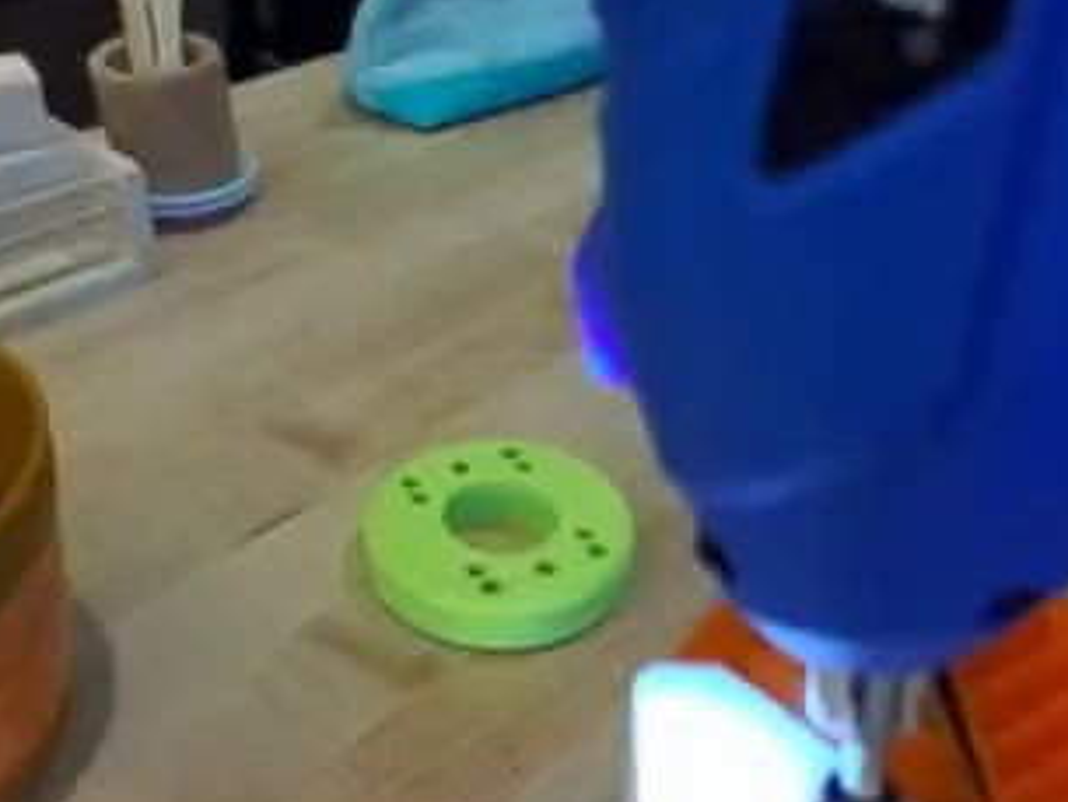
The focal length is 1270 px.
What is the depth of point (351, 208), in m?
0.62
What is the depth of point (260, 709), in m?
0.37
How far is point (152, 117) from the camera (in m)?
0.56
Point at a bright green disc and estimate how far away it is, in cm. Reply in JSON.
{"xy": [498, 523], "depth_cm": 43.2}
